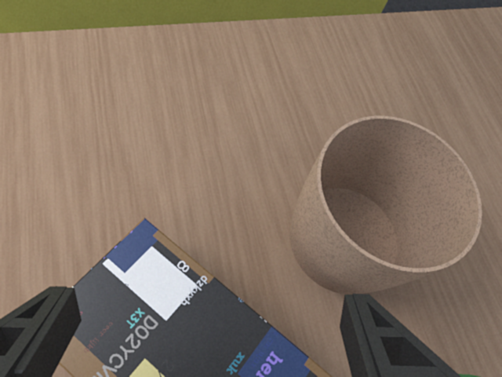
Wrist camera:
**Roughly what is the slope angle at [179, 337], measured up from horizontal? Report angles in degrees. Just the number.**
0

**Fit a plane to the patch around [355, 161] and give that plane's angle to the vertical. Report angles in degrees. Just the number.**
4

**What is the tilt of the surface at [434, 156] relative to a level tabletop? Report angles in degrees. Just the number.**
89

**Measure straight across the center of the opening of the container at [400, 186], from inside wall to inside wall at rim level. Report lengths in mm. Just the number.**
82

